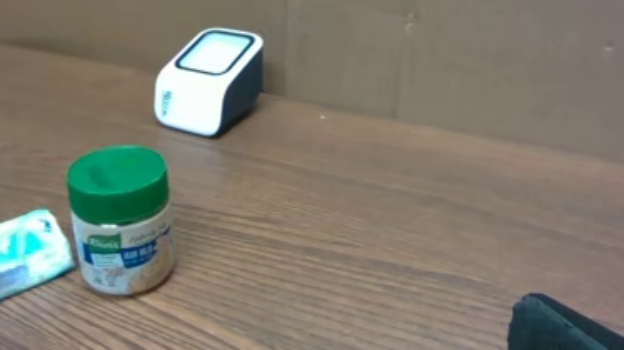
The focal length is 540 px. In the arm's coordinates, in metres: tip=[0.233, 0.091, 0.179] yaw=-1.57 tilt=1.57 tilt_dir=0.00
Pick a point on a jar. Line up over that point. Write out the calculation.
Jar: pixel (117, 175)
Spot straight below the gripper: below the image
Error right in the image ≈ -0.089 m
Error up in the image ≈ 0.234 m
Image right, in the arm's axes = (cos(yaw), sin(yaw)) = (cos(-1.57), sin(-1.57)) = (0.001, -1.000)
Image up, in the arm's axes = (-sin(yaw), cos(yaw)) = (1.000, 0.001)
Move = error right · image right + error up · image up = -0.089 · (0.001, -1.000) + 0.234 · (1.000, 0.001) = (0.234, 0.089) m
Target = tip + move = (0.233, 0.091) + (0.234, 0.089) = (0.467, 0.180) m
Length of the move = √(0.234² + 0.089²) = 0.250 m
Lined up already (within 0.02 m)? 0.250 ≥ 0.02, so no
